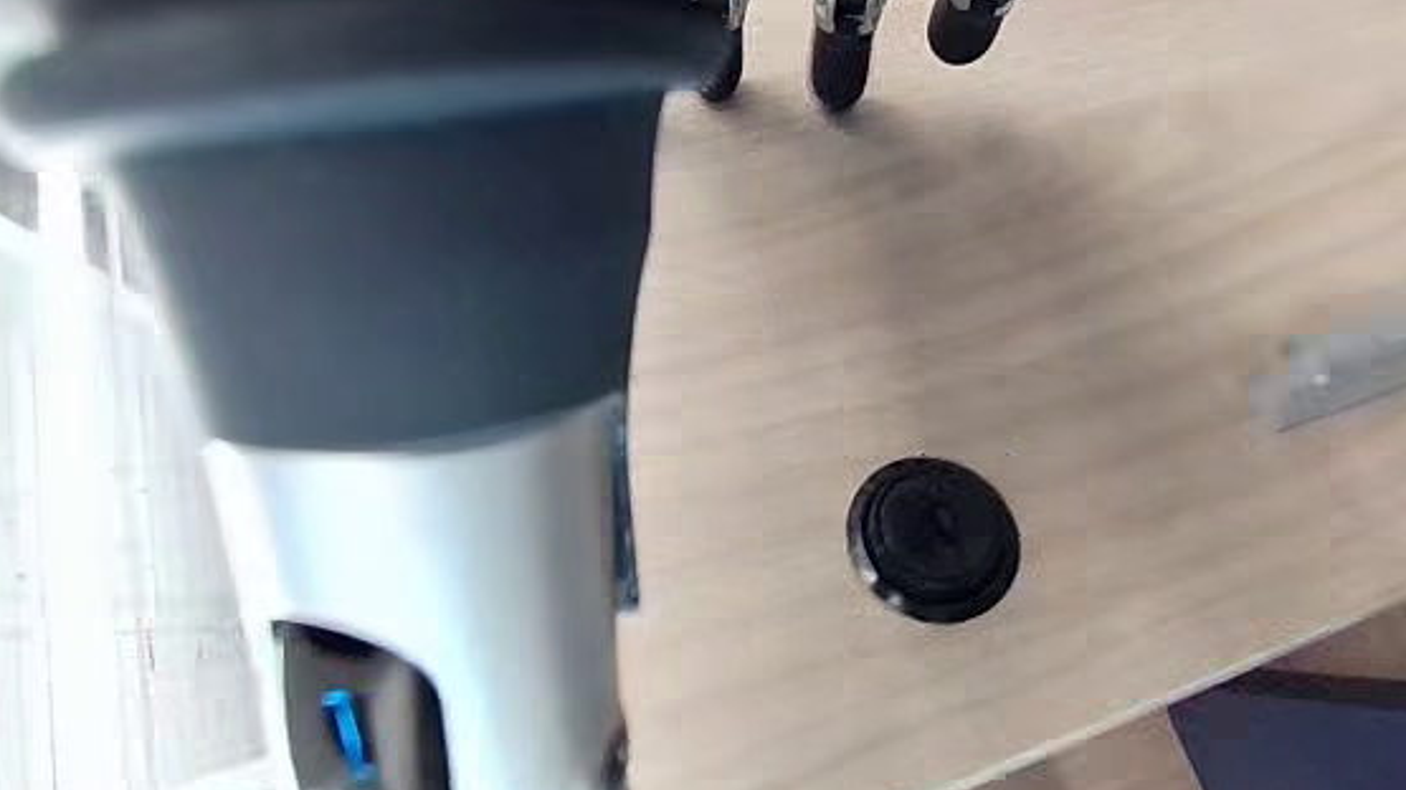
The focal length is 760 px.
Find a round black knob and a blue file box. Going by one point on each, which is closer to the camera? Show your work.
Round black knob: pixel (936, 538), depth ~ 15.7 cm
Blue file box: pixel (1359, 760), depth ~ 40.7 cm
Compare the depths: 15.7 < 40.7
Closer to the camera: round black knob
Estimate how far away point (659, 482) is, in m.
0.162
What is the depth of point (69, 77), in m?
0.045
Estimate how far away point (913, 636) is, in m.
0.149
